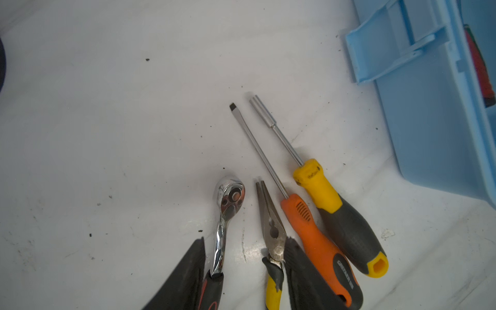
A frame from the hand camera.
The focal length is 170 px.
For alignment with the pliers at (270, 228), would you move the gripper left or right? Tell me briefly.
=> For the pliers at (270, 228), it's right.
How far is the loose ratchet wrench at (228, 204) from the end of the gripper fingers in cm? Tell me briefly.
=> 6.0cm from the fingertips.
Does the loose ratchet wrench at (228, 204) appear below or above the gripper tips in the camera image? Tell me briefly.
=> The loose ratchet wrench at (228, 204) appears above the gripper tips in the camera image.
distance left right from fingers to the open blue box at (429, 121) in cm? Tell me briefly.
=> Just about 13.8cm right.
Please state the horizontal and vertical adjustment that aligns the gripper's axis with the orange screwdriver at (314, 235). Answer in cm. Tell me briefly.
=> Shift 6.0cm right and 4.0cm down.
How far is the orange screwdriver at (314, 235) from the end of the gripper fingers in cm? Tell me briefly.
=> The gap is 8.3cm.
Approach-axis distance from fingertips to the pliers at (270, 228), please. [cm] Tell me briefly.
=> Around 5.2cm forward.
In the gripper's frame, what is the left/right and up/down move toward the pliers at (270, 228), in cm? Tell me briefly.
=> Shift 2.5cm right and 4.4cm down.
